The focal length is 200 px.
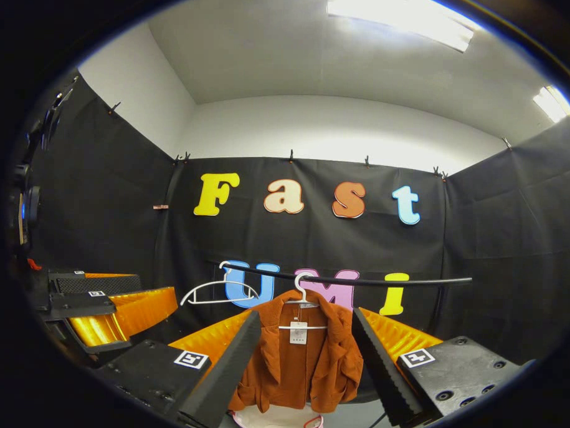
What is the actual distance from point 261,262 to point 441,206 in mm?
1214

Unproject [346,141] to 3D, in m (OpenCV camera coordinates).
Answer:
(0.546, -0.756, 1.641)

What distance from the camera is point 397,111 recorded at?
1768mm

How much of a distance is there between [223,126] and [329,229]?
1.625 meters

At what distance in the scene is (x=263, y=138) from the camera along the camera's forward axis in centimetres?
173.0

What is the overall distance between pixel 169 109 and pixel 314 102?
158.7cm

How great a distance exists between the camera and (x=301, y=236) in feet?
3.448

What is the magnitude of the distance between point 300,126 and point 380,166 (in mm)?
966

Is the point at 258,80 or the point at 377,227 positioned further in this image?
the point at 258,80

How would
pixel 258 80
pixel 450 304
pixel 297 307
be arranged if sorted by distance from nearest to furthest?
pixel 297 307 < pixel 450 304 < pixel 258 80

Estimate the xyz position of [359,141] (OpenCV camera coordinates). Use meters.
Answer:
(0.671, -0.759, 1.629)

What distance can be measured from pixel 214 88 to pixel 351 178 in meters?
2.005

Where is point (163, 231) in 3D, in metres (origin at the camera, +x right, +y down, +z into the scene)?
(-0.763, 0.118, 1.075)

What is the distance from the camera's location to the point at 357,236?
101.8 cm

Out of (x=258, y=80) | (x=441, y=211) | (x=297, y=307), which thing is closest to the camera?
(x=297, y=307)

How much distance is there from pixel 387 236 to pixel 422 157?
120.5 centimetres

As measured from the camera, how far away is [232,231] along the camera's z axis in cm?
109.2

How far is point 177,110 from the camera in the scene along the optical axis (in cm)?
165.5

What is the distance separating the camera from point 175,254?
107.9 centimetres

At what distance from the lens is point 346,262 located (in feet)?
3.215

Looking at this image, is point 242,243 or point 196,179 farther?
point 196,179

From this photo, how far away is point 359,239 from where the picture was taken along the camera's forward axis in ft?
3.324
